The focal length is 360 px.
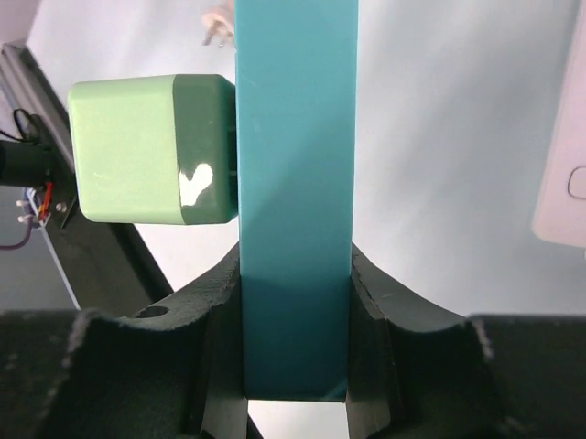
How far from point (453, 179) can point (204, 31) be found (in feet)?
0.993

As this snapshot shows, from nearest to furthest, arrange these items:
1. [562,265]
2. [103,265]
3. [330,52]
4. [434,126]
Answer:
[330,52]
[562,265]
[434,126]
[103,265]

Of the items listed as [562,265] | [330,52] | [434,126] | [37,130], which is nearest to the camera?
[330,52]

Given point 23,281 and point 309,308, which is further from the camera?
point 23,281

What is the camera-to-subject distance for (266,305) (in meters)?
0.112

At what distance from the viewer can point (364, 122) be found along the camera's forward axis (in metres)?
0.276

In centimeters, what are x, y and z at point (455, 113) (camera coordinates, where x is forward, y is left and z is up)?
(24.0, -10.7, 7.3)

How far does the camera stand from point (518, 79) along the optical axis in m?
0.221

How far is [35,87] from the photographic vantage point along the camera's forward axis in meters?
0.579

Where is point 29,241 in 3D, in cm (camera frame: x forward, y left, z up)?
(59.1, 44.6, -3.4)

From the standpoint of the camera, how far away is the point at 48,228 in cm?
54.8

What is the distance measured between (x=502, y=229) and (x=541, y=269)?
0.032 meters

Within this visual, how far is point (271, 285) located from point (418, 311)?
5.0 centimetres

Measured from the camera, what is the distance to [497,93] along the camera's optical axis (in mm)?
227

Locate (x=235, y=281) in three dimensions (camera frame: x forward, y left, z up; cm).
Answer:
(10.4, 1.8, -1.7)

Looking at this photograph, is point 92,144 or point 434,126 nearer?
point 92,144

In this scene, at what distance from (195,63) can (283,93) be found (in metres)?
0.327

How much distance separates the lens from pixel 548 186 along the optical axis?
0.210 meters

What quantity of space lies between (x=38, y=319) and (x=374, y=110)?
0.881 feet

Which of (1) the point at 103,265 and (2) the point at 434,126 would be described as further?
(1) the point at 103,265

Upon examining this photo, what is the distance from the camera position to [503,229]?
8.78 inches

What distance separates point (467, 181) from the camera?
23.5cm
